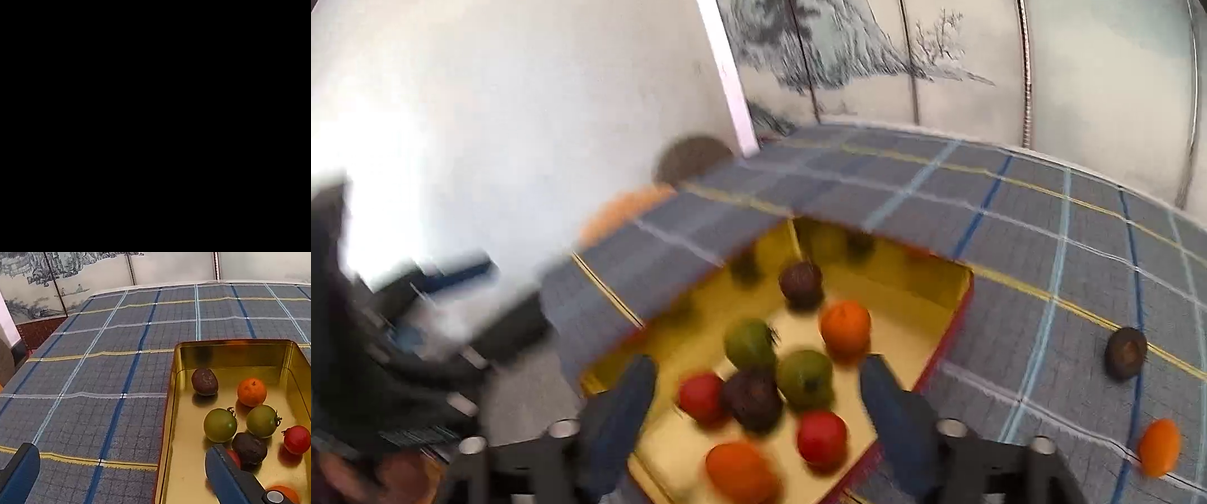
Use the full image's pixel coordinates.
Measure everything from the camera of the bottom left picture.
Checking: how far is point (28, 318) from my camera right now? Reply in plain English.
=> Approximately 159.1 cm.
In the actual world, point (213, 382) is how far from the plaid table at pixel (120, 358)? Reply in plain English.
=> 18.5 cm or so.
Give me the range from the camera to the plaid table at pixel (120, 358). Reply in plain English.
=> Close to 43.0 cm.
